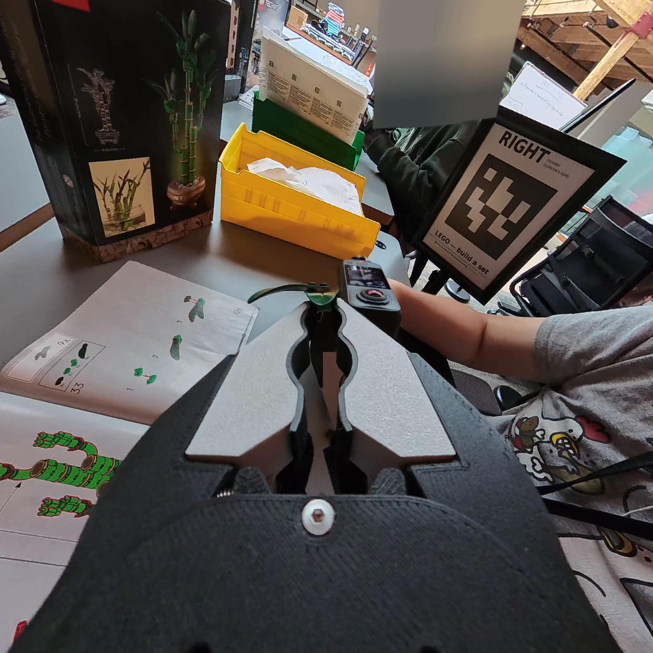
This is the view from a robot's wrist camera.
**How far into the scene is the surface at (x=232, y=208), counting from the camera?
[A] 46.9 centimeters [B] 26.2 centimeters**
A

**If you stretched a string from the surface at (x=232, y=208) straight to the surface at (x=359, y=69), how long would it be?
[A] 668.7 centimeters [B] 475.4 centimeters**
B

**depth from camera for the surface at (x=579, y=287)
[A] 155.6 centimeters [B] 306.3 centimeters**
A

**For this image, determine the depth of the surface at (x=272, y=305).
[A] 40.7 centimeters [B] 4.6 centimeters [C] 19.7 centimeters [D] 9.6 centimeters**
A

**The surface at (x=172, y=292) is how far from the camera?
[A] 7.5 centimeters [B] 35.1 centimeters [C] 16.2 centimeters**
B

